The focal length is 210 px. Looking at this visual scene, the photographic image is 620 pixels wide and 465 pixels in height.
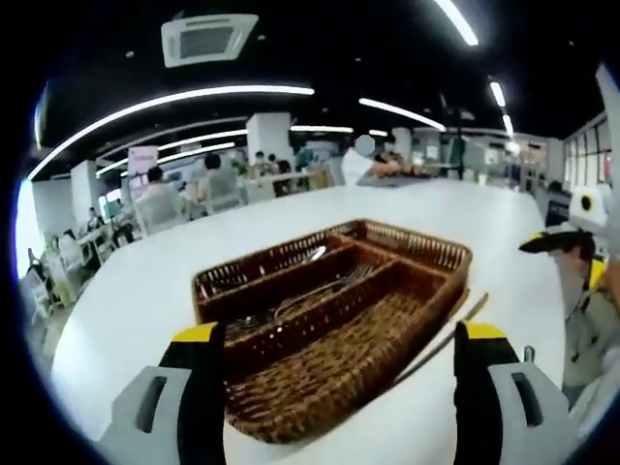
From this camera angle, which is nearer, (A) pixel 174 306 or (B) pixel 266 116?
(A) pixel 174 306

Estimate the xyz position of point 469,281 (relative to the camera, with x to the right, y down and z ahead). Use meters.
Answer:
(0.219, 0.067, 0.266)

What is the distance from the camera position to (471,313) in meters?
0.21

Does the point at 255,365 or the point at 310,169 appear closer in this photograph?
the point at 255,365

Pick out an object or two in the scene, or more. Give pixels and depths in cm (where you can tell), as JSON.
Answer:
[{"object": "brown wicker tray", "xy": [338, 363], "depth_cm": 17.0}, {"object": "spoon", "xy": [312, 255]}]

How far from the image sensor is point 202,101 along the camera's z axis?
2.69 metres

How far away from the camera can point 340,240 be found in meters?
0.35

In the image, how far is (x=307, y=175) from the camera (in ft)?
10.54

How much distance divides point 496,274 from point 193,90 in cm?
374.0

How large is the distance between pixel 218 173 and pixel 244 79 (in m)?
1.89

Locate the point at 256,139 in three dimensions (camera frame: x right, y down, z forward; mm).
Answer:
(-1503, -1998, 3610)

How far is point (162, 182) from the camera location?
1.38m

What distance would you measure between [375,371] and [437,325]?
11.1 cm

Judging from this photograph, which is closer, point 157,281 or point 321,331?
point 321,331

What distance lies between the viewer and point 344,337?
20.2 cm

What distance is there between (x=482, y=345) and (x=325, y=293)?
0.735 feet

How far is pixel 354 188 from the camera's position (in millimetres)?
1183

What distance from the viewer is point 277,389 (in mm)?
144
